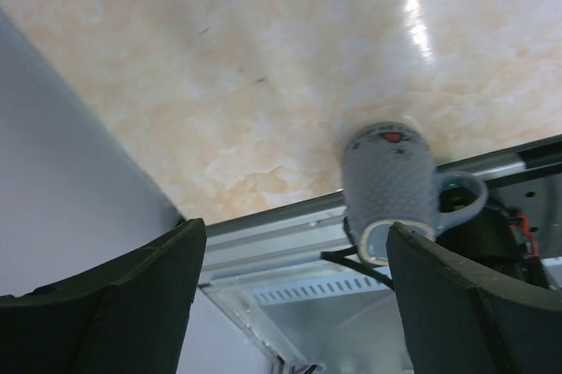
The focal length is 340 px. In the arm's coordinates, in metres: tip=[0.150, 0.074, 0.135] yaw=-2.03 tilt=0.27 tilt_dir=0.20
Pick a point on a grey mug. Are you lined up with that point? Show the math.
Grey mug: pixel (393, 183)
Spot straight below the gripper: (321, 109)
Gap right in the image ≈ 0.051 m
Gap up in the image ≈ -0.018 m
Image right, in the arm's axes = (cos(yaw), sin(yaw)) = (cos(-2.03), sin(-2.03)) = (-0.443, -0.896)
Image up, in the arm's axes = (-sin(yaw), cos(yaw)) = (0.896, -0.443)
Move = gap right · image right + gap up · image up = 0.051 · (-0.443, -0.896) + (-0.018) · (0.896, -0.443) = (-0.039, -0.038) m
Target = tip + move = (0.150, 0.074) + (-0.039, -0.038) = (0.111, 0.036) m
Length of the move = √((-0.039)² + (-0.038)²) = 0.054 m
Lined up (within 0.02 m)? 0.054 ≥ 0.02, so no
